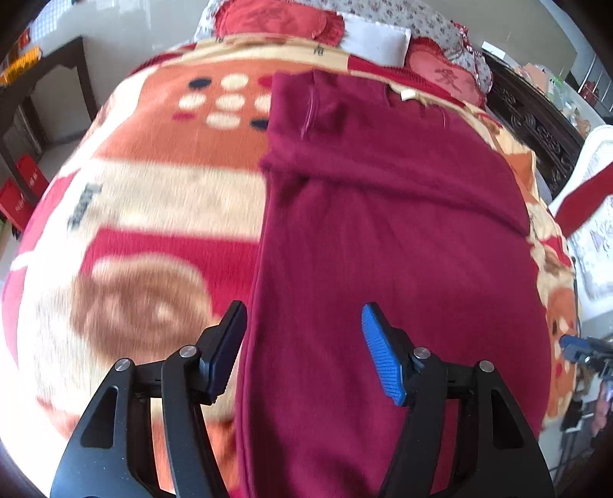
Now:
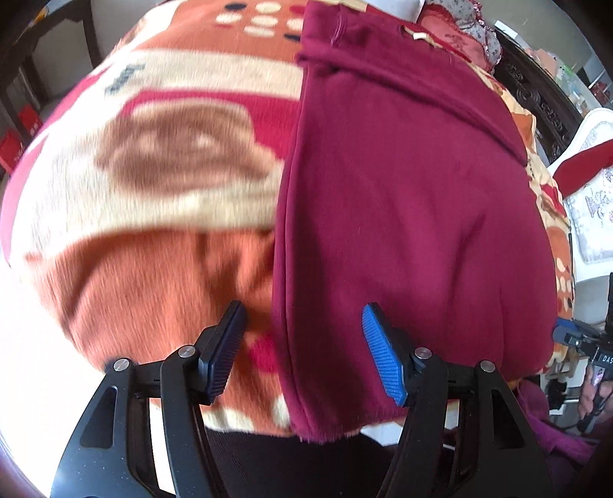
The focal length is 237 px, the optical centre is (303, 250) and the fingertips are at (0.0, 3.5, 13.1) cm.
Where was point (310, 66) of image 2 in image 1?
[273, 182]
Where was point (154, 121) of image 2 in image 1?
[113, 284]
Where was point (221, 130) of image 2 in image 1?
[178, 299]
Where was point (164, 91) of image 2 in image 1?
[121, 232]
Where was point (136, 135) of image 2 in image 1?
[101, 299]
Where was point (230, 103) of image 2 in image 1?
[183, 262]
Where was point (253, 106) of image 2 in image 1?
[206, 265]
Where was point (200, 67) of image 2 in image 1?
[155, 192]
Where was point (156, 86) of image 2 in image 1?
[113, 222]
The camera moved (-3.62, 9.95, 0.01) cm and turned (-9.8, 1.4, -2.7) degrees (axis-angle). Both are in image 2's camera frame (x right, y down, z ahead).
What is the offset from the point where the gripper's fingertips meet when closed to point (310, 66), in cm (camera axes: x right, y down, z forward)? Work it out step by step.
In image 1: (273, 182)
Lens distortion: too large to triangulate
Depth ≈ 19.5 cm
Right of the camera ≈ 0.8 cm
Down from the camera ≈ -19.5 cm
From the fingertips = (right, down, depth) - fingertips = (0.8, -19.5, 19.5) - (0.0, 3.5, 13.1) = (0.8, -23.0, 6.4) cm
Between the fingers? no
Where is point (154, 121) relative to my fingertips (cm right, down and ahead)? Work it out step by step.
In image 1: (113, 284)
Lens distortion: too large to triangulate
Depth ≈ 14.5 cm
Right of the camera ≈ -12.2 cm
Down from the camera ≈ -10.7 cm
From the fingertips = (right, down, depth) - fingertips = (-12.2, -10.7, 14.5) - (0.0, 3.5, 13.1) = (-12.2, -14.2, 1.4) cm
Between the fingers? no
